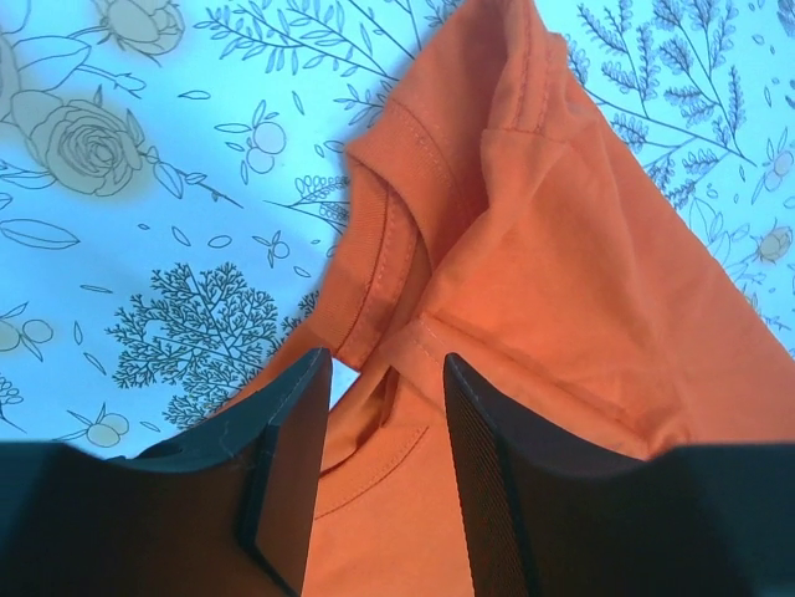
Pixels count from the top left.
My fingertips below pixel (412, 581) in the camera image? No.
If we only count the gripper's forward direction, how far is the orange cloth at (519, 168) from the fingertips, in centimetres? The remaining forward travel before the fingers are even with the orange cloth at (519, 168) is 4.2 cm.
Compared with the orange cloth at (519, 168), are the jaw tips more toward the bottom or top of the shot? The jaw tips are closer to the bottom edge than the orange cloth at (519, 168).
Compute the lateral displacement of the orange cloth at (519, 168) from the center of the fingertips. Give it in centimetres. Taken left-right from the claw, the orange cloth at (519, 168) is located 4.1 cm to the right.
